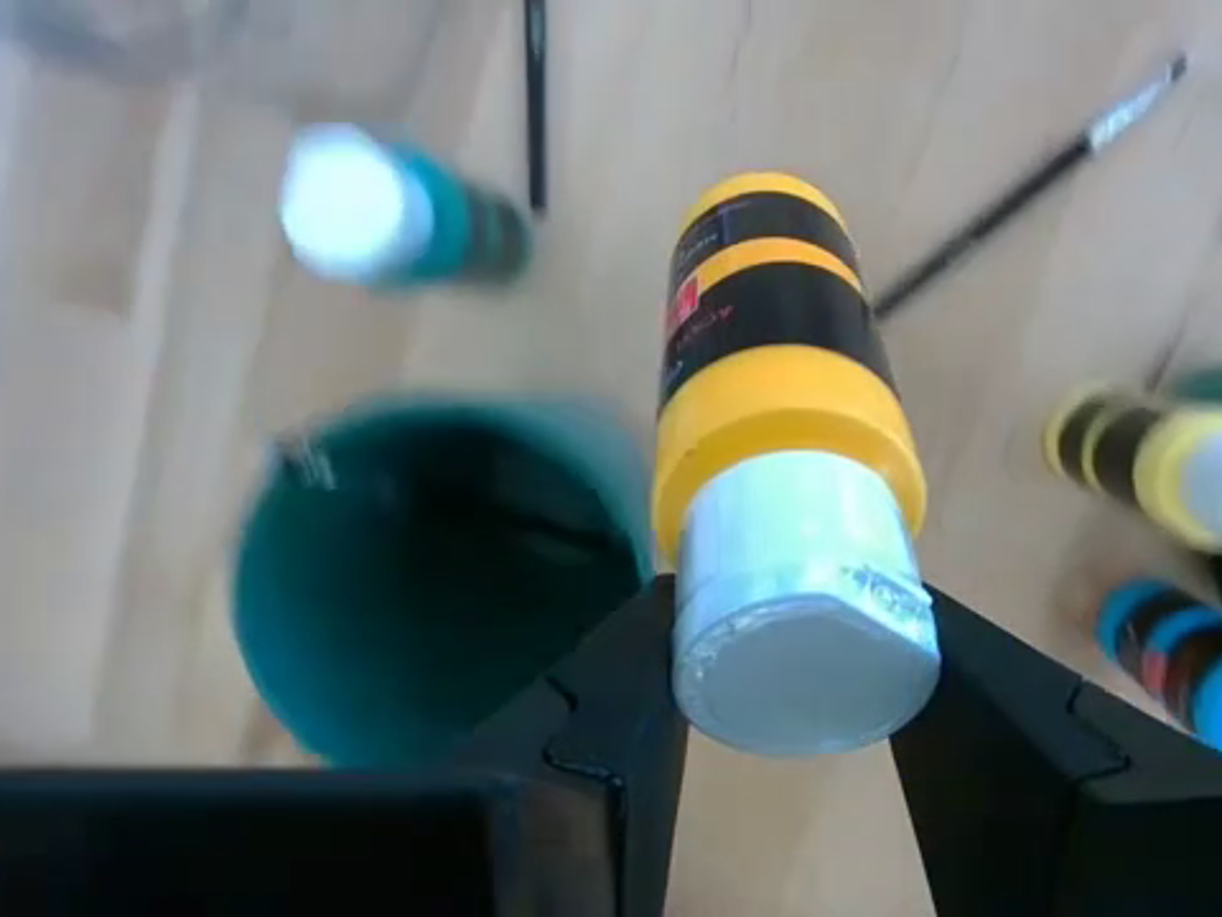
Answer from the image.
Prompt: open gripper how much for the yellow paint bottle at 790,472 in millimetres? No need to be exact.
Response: 30 mm.

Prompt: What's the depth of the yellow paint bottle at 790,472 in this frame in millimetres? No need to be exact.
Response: 88 mm.

